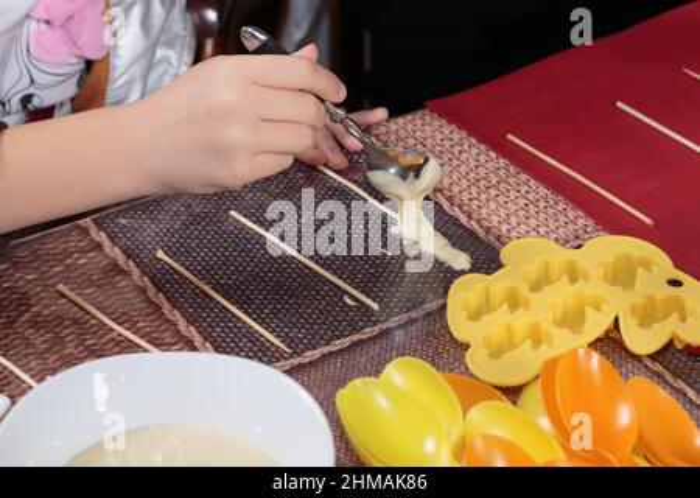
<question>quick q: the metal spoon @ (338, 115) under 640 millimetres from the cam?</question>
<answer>nope</answer>
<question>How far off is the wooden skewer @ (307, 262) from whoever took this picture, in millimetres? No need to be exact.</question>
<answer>1233 millimetres</answer>
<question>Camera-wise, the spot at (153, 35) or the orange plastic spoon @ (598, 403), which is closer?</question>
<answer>the orange plastic spoon @ (598, 403)</answer>
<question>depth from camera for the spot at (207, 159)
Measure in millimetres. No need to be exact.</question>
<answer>1203 millimetres</answer>
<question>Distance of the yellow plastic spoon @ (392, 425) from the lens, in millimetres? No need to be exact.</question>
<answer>1054 millimetres</answer>
